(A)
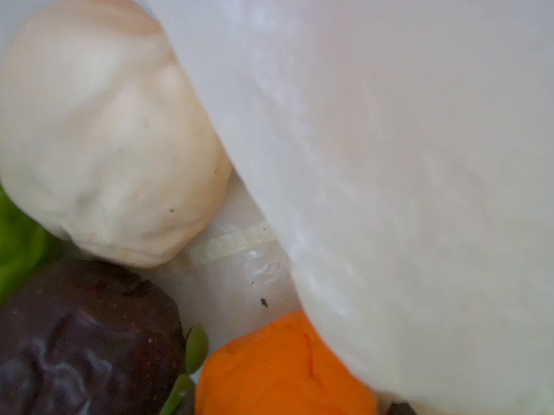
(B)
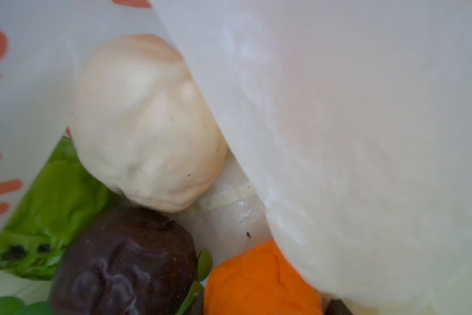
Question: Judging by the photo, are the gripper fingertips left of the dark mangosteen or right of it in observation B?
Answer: right

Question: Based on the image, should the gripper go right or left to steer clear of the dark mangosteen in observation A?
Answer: right

